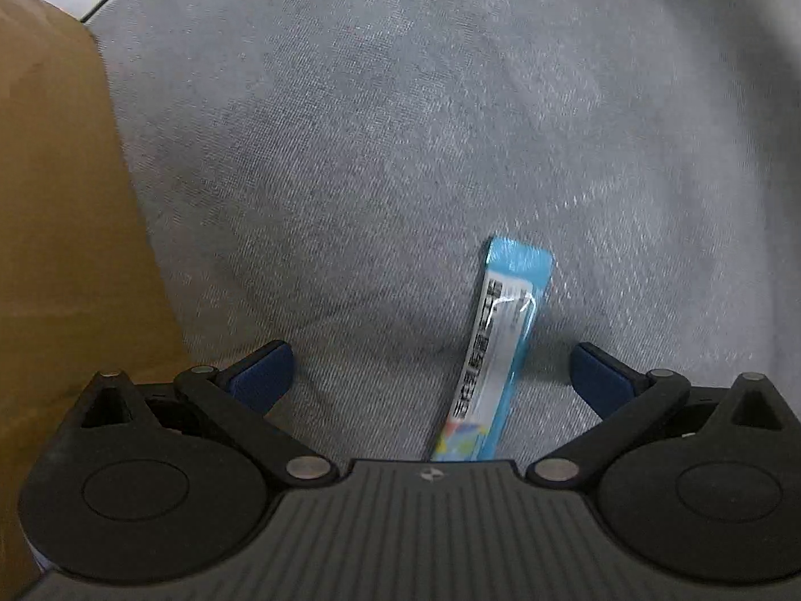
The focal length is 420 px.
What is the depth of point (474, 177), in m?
0.140
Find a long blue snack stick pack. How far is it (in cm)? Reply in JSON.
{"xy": [496, 350], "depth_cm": 13.6}
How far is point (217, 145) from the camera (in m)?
0.140
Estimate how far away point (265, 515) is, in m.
0.047
